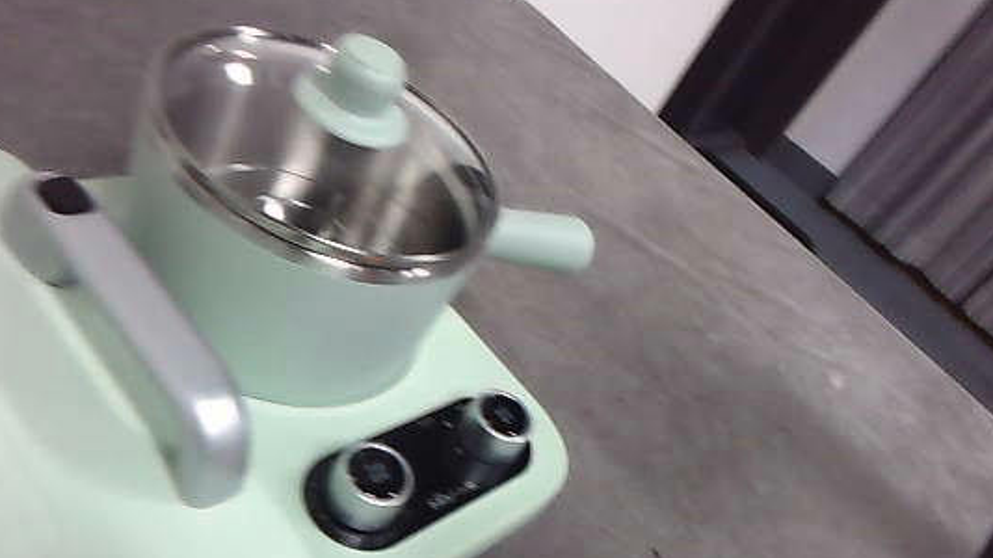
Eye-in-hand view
The real width of the knob located at x=370, y=478 is roughly 0.04 m.
In the real world, the longest dimension of the lid is about 0.15 m.
